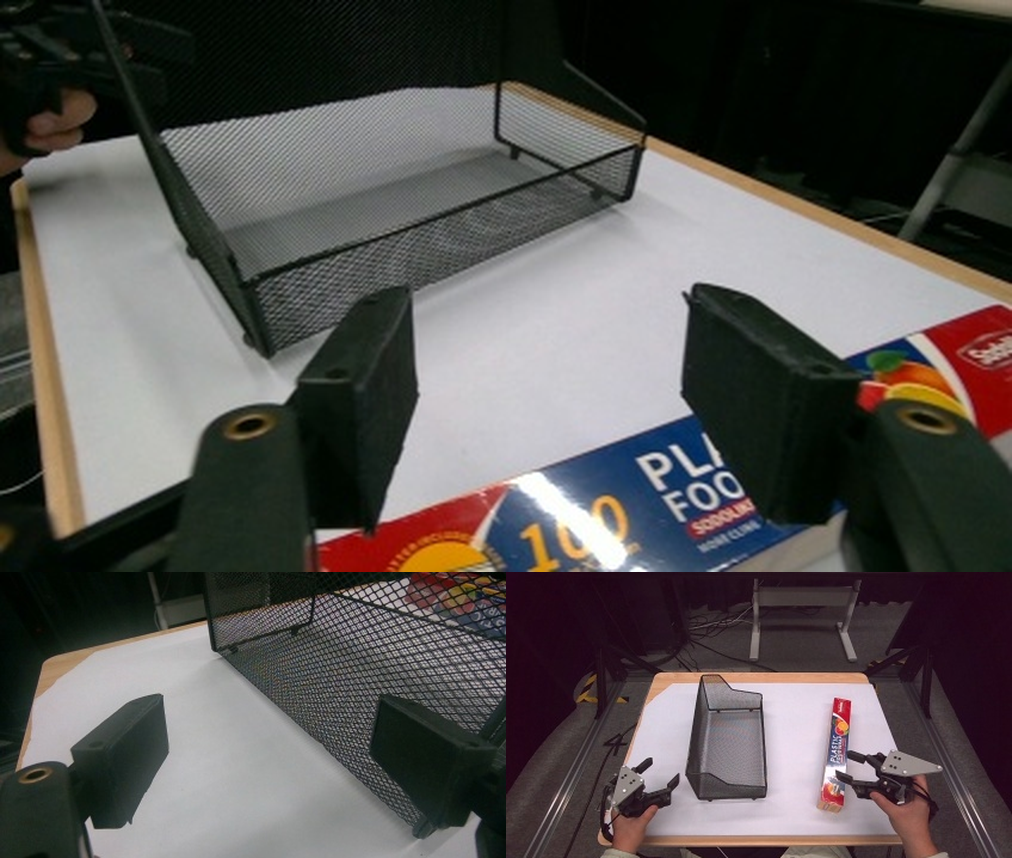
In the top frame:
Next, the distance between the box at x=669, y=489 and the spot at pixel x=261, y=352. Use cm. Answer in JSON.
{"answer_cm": 21}

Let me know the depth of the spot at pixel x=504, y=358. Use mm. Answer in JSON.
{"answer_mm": 296}

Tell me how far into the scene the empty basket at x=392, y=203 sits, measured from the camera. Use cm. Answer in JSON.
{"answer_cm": 43}

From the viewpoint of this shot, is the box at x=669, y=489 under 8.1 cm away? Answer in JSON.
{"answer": false}

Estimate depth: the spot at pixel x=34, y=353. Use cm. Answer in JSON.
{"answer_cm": 30}

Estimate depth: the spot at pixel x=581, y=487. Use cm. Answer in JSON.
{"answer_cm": 18}

